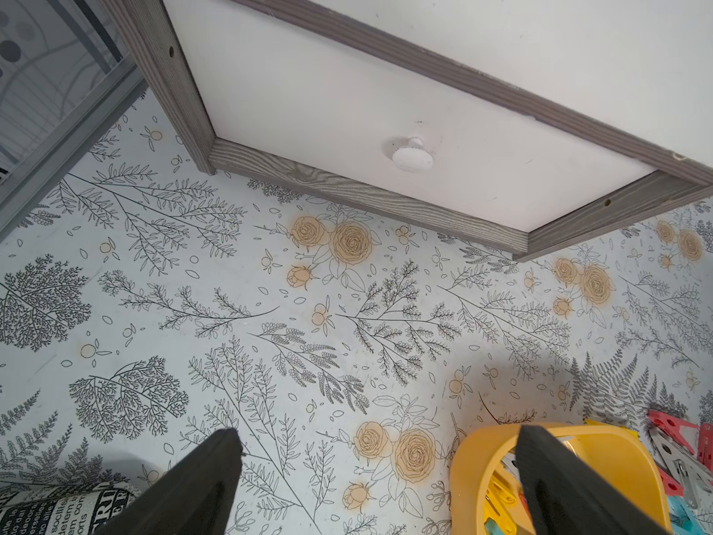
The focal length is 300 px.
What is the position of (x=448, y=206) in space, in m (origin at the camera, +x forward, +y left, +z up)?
(0.275, -0.086, 0.053)

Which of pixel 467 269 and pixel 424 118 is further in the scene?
pixel 467 269

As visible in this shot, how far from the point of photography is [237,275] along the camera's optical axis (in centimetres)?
25.7

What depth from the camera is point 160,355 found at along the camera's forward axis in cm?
23.6

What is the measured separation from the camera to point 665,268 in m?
0.348

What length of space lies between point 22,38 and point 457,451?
1.521ft

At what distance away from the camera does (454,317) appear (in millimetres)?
285

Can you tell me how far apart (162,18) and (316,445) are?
0.271 meters

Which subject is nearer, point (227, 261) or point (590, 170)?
point (590, 170)

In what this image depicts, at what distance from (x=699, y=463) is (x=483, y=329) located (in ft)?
0.882

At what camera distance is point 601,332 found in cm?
31.3

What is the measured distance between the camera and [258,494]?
0.229 meters

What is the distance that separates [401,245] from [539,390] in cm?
19.0

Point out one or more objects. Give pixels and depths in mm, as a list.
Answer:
- box (468, 467): 222 mm

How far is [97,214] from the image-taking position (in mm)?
248

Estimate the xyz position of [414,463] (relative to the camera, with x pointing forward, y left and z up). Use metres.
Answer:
(0.253, -0.050, -0.156)

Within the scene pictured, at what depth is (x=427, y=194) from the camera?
0.861 ft
